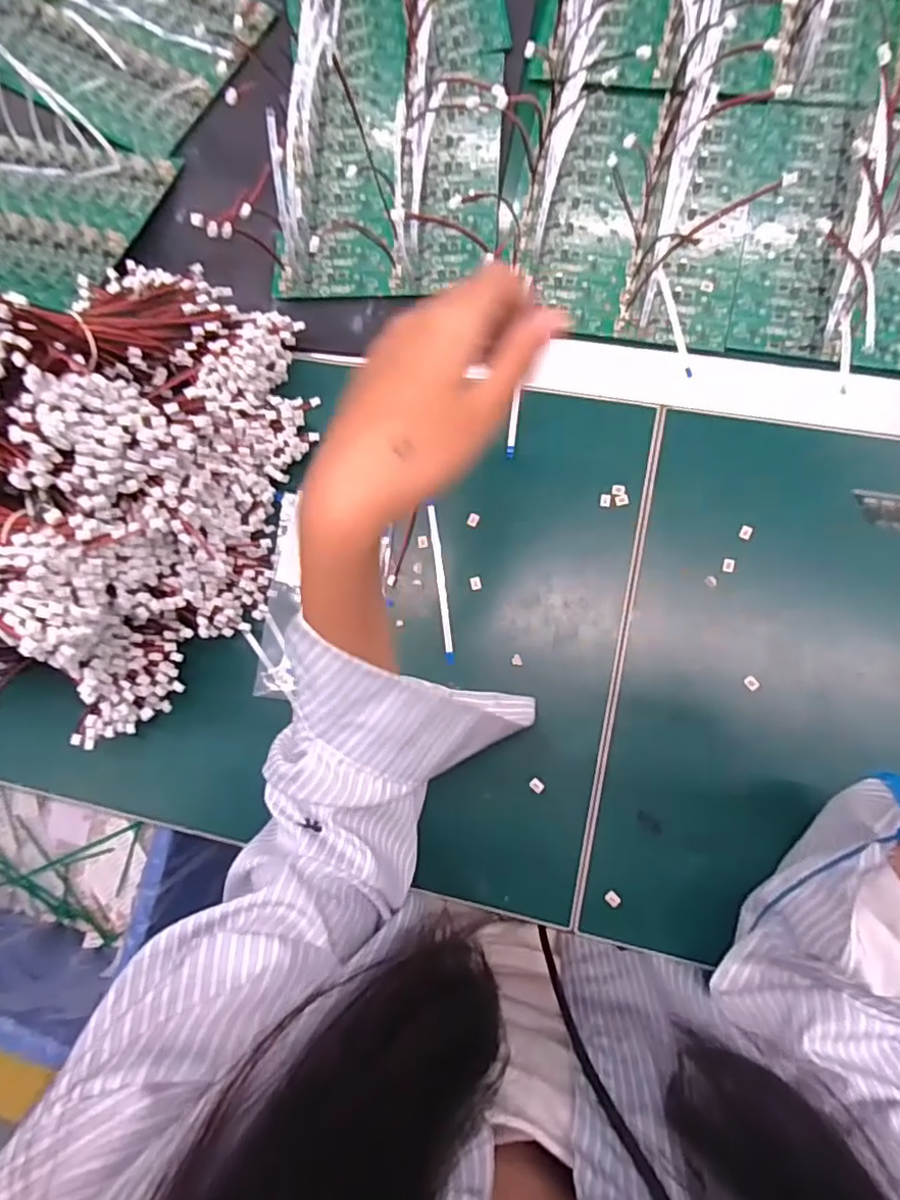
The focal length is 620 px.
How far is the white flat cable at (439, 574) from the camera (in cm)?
42.6
